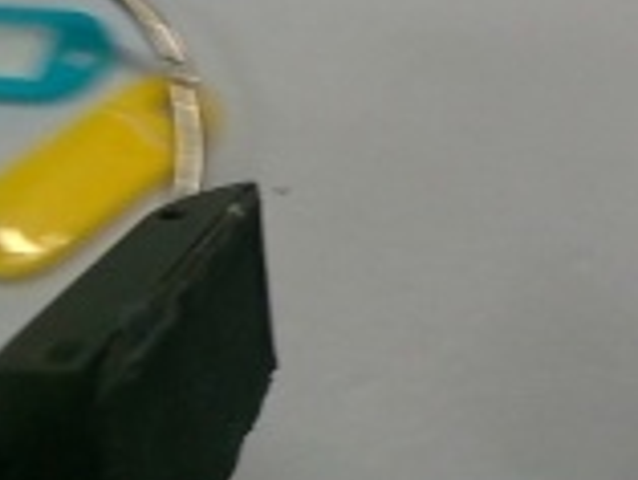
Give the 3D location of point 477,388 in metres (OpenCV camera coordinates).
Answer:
(0.024, 0.023, 0.134)

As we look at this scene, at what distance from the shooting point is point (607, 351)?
0.132m

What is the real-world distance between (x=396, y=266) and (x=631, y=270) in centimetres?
3.9

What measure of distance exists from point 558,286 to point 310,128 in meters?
0.055

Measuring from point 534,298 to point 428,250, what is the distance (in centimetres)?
2.0

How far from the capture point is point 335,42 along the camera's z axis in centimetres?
17.3

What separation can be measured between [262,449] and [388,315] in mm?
27

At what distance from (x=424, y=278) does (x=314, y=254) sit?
0.019 m

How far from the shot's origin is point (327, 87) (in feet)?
0.553

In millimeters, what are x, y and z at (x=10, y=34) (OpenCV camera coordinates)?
(-59, -41, 189)

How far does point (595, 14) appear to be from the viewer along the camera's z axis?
16.5 cm

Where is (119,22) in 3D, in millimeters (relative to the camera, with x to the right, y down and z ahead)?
(-38, -44, 188)

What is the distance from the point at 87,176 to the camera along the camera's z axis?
0.539 ft

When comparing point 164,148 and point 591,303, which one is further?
point 164,148

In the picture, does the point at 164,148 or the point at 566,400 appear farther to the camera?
the point at 164,148

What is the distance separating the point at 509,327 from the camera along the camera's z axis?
0.450ft

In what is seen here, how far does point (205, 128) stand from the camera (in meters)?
0.169

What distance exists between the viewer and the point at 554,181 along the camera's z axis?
148 millimetres

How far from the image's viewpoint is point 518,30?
6.55 inches
